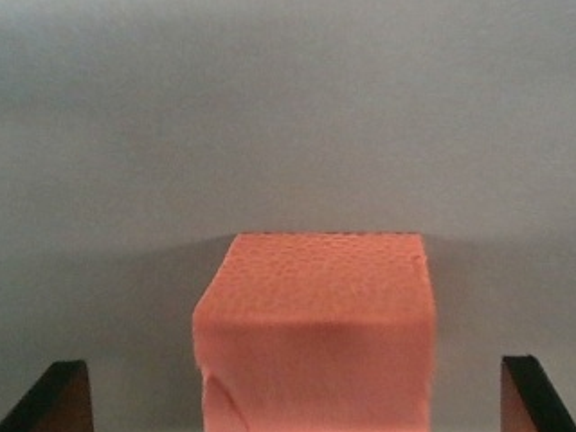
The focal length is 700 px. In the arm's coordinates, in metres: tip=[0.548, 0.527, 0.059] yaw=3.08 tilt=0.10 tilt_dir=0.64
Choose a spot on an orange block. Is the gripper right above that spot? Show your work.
Orange block: pixel (317, 402)
Where the gripper would land: (297, 367)
Error right in the image: about 0.005 m
Error up in the image: about -0.010 m
Image right, in the arm's axes = (cos(yaw), sin(yaw)) = (cos(3.08), sin(3.08)) = (-0.998, 0.062)
Image up, in the arm's axes = (-sin(yaw), cos(yaw)) = (-0.062, -0.998)
Move = error right * image right + error up * image up = 0.005 * (-0.998, 0.062) + (-0.010) * (-0.062, -0.998) = (-0.004, 0.010) m
New position = tip + move = (0.548, 0.527) + (-0.004, 0.010) = (0.544, 0.537) m
Length of the move = sqrt((-0.004)^2 + 0.010^2) = 0.011 m
Lined up (within 0.02 m)? 0.011 < 0.02, so yes
